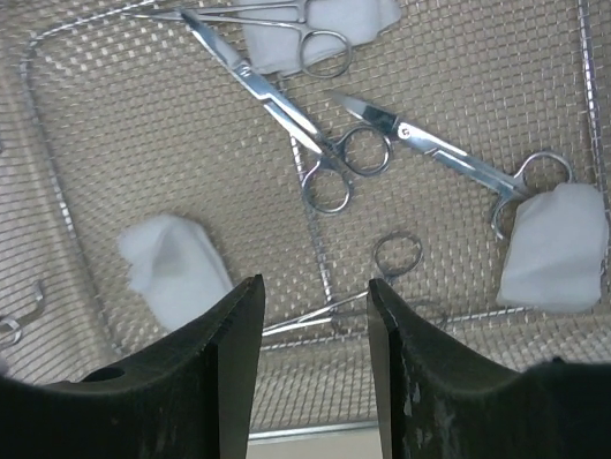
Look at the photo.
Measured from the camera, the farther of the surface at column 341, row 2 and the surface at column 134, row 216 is the surface at column 134, row 216.
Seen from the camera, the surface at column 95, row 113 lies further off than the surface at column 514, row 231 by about four centimetres.
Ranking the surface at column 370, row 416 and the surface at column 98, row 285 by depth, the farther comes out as the surface at column 98, row 285.
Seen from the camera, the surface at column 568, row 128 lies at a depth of twenty-three centimetres.
